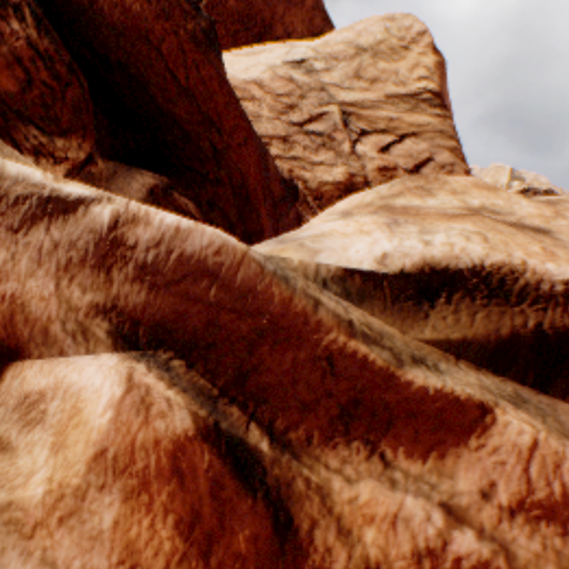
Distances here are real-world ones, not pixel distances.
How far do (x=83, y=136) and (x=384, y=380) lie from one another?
7.82 meters

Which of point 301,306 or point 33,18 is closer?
point 301,306

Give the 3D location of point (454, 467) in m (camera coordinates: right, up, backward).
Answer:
(0.83, -0.96, -3.85)

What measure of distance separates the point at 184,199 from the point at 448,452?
25.2 ft

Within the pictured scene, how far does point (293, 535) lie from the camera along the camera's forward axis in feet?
12.2

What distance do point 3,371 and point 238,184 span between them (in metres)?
7.98

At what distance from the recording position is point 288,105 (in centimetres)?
4047

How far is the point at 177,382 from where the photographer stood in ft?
12.9

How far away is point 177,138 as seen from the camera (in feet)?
37.8

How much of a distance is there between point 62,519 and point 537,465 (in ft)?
7.95

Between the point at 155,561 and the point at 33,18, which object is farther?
the point at 33,18

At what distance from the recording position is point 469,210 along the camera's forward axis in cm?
615

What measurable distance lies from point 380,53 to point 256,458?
4603cm

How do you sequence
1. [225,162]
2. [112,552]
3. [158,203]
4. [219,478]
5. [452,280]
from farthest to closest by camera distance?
[225,162]
[158,203]
[452,280]
[219,478]
[112,552]

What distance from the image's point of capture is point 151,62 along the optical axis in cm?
1140

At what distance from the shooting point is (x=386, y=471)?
389 centimetres

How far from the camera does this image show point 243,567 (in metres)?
3.53

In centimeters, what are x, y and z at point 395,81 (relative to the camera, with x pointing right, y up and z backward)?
(595, 1193, -4574)

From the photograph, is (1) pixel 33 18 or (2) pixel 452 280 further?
(1) pixel 33 18

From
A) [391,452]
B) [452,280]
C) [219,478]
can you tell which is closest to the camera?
[219,478]

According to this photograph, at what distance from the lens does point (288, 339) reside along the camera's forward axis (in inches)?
164

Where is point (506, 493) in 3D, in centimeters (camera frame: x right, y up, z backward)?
(106, -106, -376)

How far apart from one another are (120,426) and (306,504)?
3.59ft
